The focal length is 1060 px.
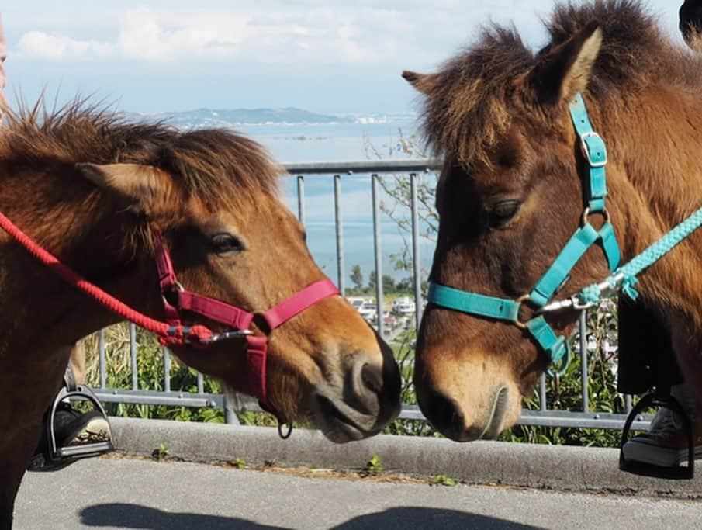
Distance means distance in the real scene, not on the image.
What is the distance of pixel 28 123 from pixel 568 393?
3.97 m

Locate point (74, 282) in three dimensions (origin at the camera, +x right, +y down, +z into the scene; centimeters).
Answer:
(-90, 6, 343)

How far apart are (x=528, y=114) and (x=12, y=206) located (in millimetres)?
1755

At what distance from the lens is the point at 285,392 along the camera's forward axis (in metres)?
3.39

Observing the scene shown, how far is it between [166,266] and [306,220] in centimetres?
349

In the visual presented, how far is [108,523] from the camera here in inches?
224

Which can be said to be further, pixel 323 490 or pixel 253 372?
pixel 323 490

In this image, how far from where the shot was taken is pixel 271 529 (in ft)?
18.0

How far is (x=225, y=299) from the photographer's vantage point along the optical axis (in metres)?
3.35

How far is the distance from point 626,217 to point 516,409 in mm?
705

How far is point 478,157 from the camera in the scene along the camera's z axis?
131 inches

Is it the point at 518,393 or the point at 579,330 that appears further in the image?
the point at 579,330

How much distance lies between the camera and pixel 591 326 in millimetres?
6484

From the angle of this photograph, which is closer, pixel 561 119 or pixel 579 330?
pixel 561 119

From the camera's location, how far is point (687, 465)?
14.1ft

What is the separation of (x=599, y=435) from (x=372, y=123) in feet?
10.1

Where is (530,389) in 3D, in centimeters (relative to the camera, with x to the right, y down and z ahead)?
(59, 41, 349)

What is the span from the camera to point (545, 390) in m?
6.45

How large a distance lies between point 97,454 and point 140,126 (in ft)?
5.26

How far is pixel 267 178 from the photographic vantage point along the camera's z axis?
3.48 metres

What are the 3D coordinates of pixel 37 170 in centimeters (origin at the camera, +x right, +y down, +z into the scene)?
(-107, -32, 362)
